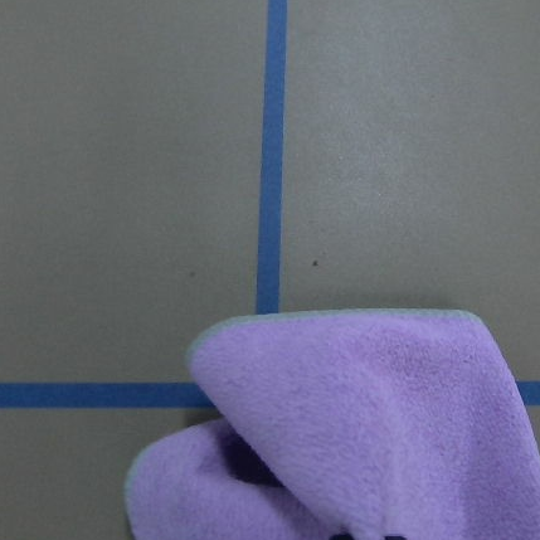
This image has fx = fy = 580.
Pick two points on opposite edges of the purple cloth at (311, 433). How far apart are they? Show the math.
True size ≈ 13.0 cm
Edges: (178, 433), (531, 433)
Size in the image = 531 - 178 = 353 px
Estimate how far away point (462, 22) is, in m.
0.303
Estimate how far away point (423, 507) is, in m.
0.191
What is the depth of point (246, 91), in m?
0.285
